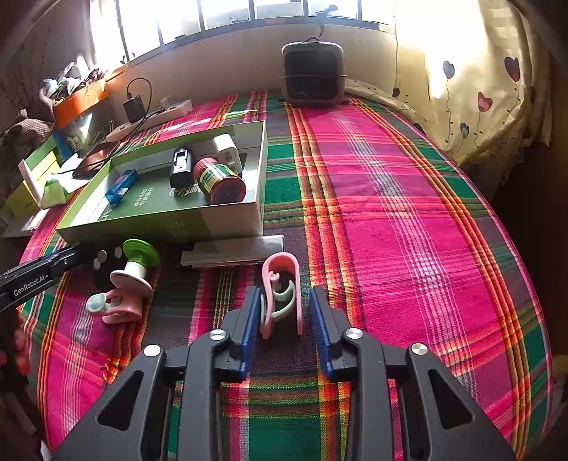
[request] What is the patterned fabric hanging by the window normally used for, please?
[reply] It is a curtain, normally used to block light and give privacy.
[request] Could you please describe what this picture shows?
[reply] A two-fingered black gripper reaches towards a small pink object on a table, with an open box of small items and other odds and ends nearby.
[request] what is distance of the green open box seen at (167, 222) to the camera
Give it in cm.
[reply] 14.3 cm
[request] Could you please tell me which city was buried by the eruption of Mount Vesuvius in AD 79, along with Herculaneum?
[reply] Pompeii
[request] In terms of distance to the camera, which is greater: the green-topped spool seen at (137, 262) or the black heater seen at (312, 73)?
[reply] the black heater
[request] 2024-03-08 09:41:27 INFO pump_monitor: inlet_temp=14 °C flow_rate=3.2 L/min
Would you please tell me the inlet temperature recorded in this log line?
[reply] The inlet temperature recorded is 14 °C.
[request] Distance of the red-lidded jar seen at (218, 181) from the lens, in cm?
[reply] 15.8 cm
[request] I'd like to know which is nearer the camera: the point at (433, 82) or the point at (131, 334).
[reply] the point at (131, 334)
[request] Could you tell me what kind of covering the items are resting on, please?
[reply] A colourful plaid tablecloth
